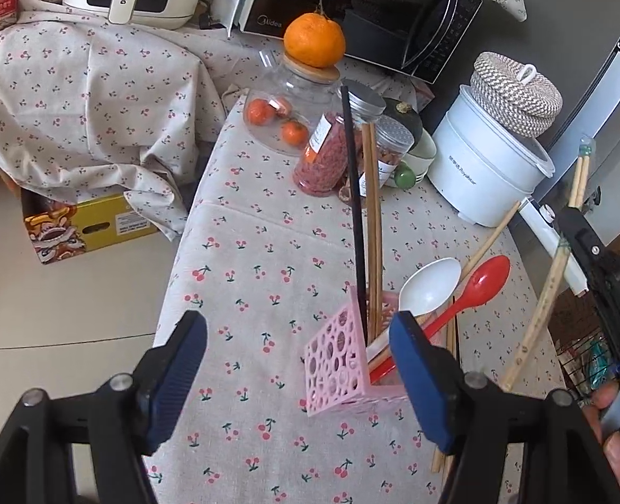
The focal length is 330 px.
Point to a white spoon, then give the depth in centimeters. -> (427, 284), 22cm
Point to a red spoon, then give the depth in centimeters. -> (479, 282), 21cm
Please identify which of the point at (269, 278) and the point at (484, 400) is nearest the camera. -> the point at (484, 400)
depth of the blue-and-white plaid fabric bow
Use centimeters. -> no blue-and-white plaid fabric bow visible
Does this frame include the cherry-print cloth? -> yes
